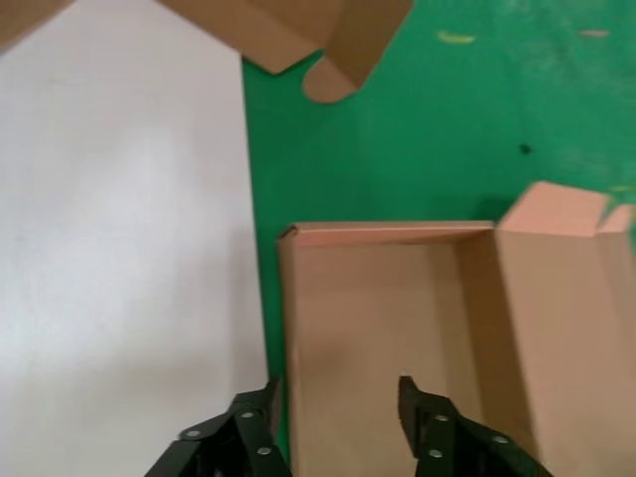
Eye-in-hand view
Which is the more distant of the surface at (37, 415) and the surface at (341, 68)? Answer in JSON. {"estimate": "surface at (341, 68)"}
Camera distance of the surface at (105, 424)? [centimetres] Answer in JSON. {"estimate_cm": 24.1}
depth of the surface at (71, 72)
[centimetres] Answer in JSON. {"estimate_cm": 28.6}
how far between the surface at (341, 68) and the surface at (333, 345)
[centimetres] Answer in JSON. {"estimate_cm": 24.2}
the camera and the surface at (333, 345) more than 50 centimeters apart? Answer in JSON. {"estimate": false}
Taking 70 centimeters as the threshold, is the surface at (339, 265) beyond it from the camera? Answer in JSON. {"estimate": false}
From the camera, how far is the surface at (377, 185)? [centimetres] Answer in JSON. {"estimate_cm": 35.5}
I'd like to know the distance between the surface at (71, 72) and the surface at (377, 185). [centimetres] Answer in JSON. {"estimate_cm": 25.8}
